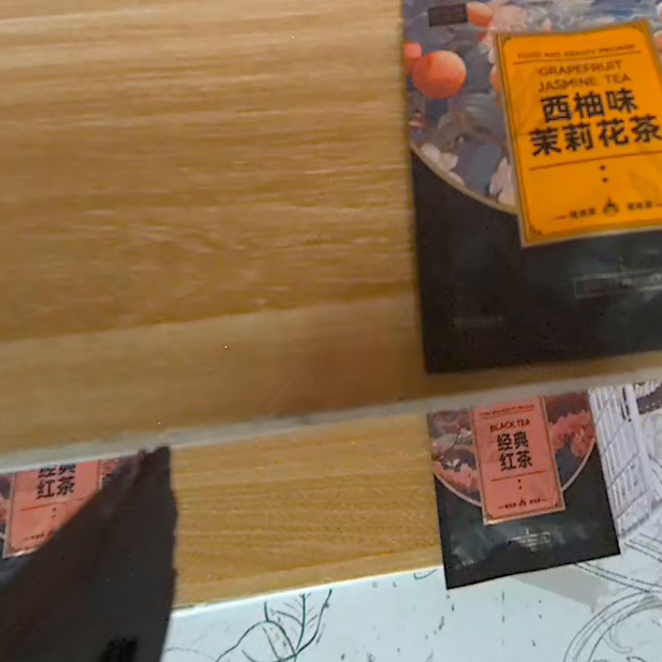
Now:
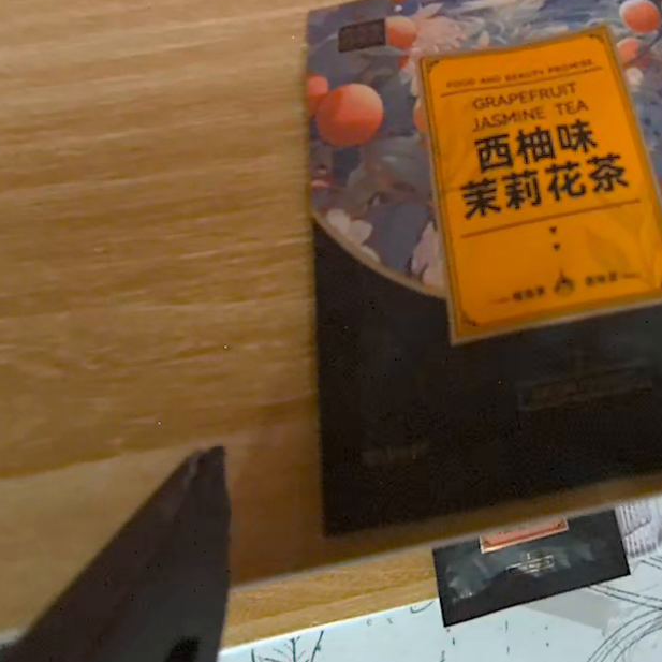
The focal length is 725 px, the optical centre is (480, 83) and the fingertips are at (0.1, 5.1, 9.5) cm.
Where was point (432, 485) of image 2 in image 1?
[507, 346]
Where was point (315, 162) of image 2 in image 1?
[412, 108]
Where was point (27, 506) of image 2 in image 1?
[191, 343]
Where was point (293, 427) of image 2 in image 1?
[396, 300]
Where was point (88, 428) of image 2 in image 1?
[237, 291]
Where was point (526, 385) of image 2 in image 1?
[580, 279]
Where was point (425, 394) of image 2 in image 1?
[500, 282]
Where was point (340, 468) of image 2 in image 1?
[436, 329]
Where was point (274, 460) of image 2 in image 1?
[381, 322]
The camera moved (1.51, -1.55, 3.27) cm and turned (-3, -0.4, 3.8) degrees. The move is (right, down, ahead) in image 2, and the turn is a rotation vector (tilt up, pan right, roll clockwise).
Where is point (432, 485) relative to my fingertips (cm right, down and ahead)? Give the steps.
Same point in image 1: (507, 346)
Lens distortion: small
With the camera's turn undone = (507, 346) rotated by (3, 0.4, -3.8) degrees = (527, 301)
Shift in y = 301 - 485 = -184 px
Pixels from centre = 301 - 83 = 218 px
Depth = (focal length * move down - pixels from centre * move ahead) / shift = (725 * (-1.55) - 218 * 3.27) / (-184) = (-1123.75 - 712.86) / (-184) = -1836.61 / (-184) = 10.0 cm
Right of the camera ≈ -0.7 cm
Down from the camera ≈ 5.1 cm
Offset = (right, down, depth) - fingertips = (-0.7, 5.1, 10.0) - (0.1, 5.1, 9.5) = (-0.8, 0.0, 0.5) cm
Would the fingertips close on that exact spot? yes
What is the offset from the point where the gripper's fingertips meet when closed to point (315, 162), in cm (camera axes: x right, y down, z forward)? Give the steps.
Same point in image 1: (412, 108)
Lens distortion: small
With the camera's turn undone = (412, 108) rotated by (3, 0.4, -3.8) degrees = (418, 74)
Shift in x = 418 - 315 = 103 px
Pixels from centre = 418 - 480 = -62 px
Depth = (focal length * move right - pixels from centre * move ahead) / shift = (725 * 1.51 - (-62) * 3.27) / 103 = (1094.75 - (-202.74)) / 103 = 1297.49 / 103 = 12.6 cm
Right of the camera = (x - centre x) * depth / focal length = (315 - 480) * 12.6 / 725 = -2.9 cm
Down from the camera = (y - centre y) * depth / focal length = (162 - 83) * 12.6 / 725 = 1.4 cm
Offset = (right, down, depth) - fingertips = (-2.9, 1.4, 12.6) - (0.1, 5.1, 9.5) = (-3.0, -3.7, 3.1) cm
Would the fingertips close on that exact spot? no
